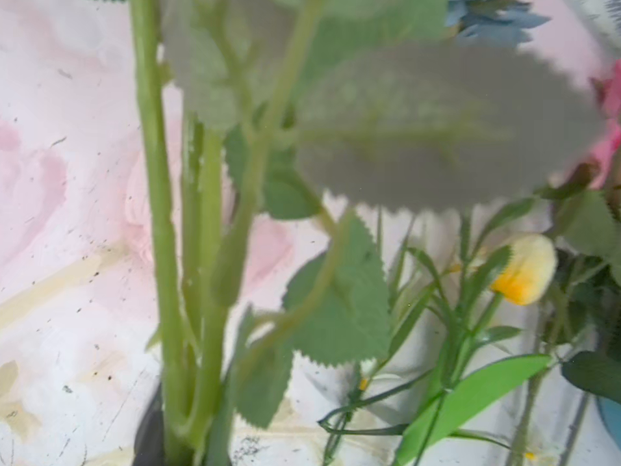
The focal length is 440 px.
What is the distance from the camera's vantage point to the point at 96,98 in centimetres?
22.9

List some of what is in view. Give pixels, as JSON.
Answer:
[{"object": "stem", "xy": [161, 226]}]

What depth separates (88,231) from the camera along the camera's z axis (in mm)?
225

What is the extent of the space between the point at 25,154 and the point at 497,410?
0.344 metres

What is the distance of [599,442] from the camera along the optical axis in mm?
398

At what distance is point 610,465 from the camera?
1.317ft

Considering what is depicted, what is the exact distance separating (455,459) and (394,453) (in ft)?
0.194

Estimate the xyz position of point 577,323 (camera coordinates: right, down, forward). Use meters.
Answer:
(0.169, 0.054, 0.367)

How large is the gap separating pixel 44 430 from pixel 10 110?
16.5 centimetres

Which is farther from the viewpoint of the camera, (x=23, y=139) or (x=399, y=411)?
(x=399, y=411)

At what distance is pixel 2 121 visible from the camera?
0.666ft

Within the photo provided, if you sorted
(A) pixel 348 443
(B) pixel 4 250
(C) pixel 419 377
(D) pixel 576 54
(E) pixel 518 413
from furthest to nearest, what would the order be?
(D) pixel 576 54
(E) pixel 518 413
(C) pixel 419 377
(A) pixel 348 443
(B) pixel 4 250

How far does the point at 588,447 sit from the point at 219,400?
1.247ft

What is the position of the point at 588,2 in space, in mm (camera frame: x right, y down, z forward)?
(230, -191, 450)

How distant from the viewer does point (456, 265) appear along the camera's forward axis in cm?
33.3

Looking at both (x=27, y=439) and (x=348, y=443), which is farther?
(x=348, y=443)

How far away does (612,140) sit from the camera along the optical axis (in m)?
0.353

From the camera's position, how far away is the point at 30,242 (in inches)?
8.25
